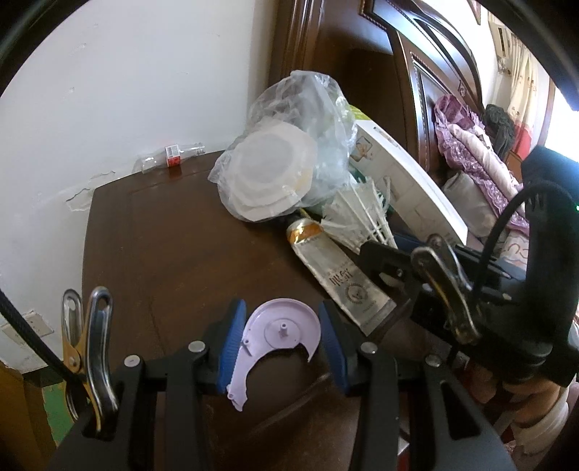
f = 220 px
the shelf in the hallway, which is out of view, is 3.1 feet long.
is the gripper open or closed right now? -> the gripper is open, with a gap between its two fingers.
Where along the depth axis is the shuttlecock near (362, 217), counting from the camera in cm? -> 15.9
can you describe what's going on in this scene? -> a black gripper is reaching over a dark brown wooden surface that has some clutter on it, including a clear plastic bag, a flattened tube, a shuttlecock and a broken pale disc. there's a white wall on one side, and a wooden headboard and some patterned fabric in the background.
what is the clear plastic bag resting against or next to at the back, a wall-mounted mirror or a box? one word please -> box
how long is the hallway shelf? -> the hallway shelf is 3.1 feet long.
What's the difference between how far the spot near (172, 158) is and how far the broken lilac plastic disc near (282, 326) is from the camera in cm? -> 13.8
